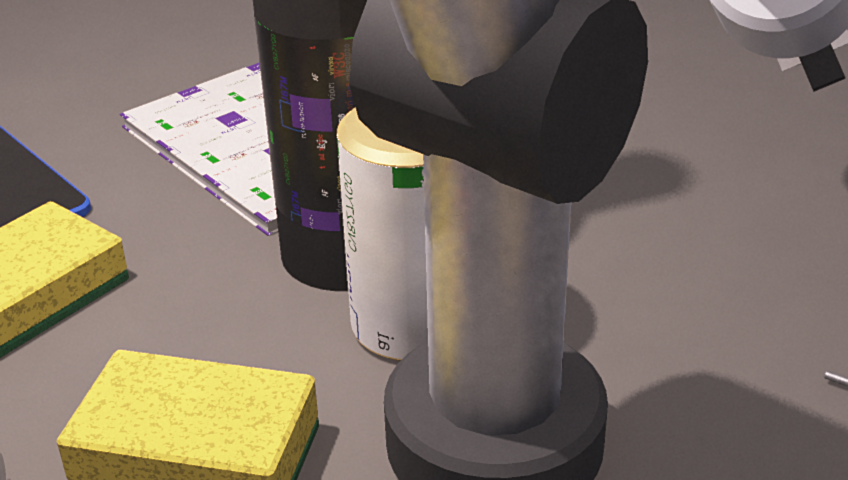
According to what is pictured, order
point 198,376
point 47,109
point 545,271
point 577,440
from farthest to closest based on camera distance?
1. point 47,109
2. point 198,376
3. point 577,440
4. point 545,271

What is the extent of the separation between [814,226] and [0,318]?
1.478 feet

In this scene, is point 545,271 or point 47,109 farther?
point 47,109

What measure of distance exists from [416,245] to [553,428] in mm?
108

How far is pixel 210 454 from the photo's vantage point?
51.8 cm

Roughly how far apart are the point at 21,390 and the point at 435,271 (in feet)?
0.793

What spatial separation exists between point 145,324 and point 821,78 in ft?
1.237

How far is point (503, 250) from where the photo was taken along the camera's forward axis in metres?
0.465

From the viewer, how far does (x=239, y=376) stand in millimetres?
559

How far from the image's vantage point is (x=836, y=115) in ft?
2.656

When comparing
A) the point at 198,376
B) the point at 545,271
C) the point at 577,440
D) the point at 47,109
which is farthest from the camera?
the point at 47,109

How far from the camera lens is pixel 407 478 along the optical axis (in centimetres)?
53.3

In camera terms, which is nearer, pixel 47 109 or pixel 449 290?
pixel 449 290

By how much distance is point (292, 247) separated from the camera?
66.1cm

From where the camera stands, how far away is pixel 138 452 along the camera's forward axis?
52.1 centimetres

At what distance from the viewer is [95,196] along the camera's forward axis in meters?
0.748

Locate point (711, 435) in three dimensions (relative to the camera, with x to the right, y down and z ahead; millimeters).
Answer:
(134, 91, 566)

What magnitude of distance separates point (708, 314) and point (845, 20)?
0.539 ft

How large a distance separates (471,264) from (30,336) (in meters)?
0.278

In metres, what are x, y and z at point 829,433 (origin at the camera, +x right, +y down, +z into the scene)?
(0.188, 0.090, 0.565)

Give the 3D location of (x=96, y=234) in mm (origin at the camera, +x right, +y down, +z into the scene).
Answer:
(-178, -3, 663)

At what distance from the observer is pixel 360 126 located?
565mm

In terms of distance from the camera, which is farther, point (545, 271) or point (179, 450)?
point (179, 450)
